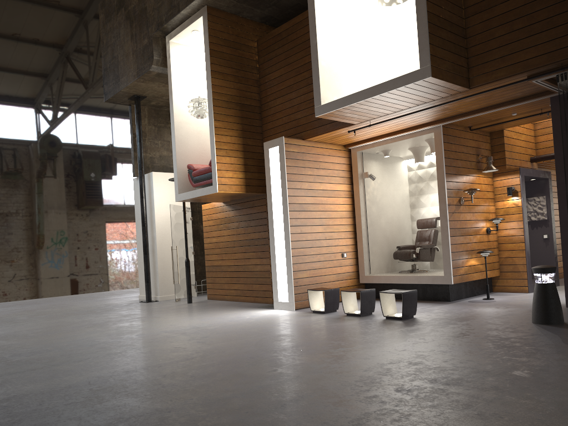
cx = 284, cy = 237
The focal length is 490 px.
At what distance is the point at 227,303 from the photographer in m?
10.5

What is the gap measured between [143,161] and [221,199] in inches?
115

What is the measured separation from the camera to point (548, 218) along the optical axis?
9887mm

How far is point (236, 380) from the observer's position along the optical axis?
13.8 feet

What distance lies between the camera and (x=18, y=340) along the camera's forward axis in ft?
23.8

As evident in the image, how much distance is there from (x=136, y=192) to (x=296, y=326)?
7.68m

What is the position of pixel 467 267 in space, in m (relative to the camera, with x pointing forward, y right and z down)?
(8.59, 3.20, 0.53)

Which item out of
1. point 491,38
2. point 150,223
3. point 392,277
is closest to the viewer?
point 491,38

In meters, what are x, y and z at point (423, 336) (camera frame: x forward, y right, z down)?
(5.57, 1.58, 1.13)

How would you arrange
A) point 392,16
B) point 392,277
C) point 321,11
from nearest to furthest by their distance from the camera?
point 321,11 → point 392,16 → point 392,277

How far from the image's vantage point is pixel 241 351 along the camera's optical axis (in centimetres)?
541

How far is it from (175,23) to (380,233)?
5908mm

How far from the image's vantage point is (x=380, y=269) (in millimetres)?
9970

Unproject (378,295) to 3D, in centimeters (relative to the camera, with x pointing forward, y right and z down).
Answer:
(967, 185, 114)

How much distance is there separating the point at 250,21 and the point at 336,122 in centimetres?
322

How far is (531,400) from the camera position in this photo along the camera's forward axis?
3228 mm

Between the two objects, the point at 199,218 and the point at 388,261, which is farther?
the point at 199,218

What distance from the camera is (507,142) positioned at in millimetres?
9305

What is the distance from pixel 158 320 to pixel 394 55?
6.08m

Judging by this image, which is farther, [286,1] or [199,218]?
[199,218]

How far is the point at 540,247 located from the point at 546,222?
0.52 meters

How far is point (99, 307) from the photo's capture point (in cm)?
1147

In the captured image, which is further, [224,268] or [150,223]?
[150,223]
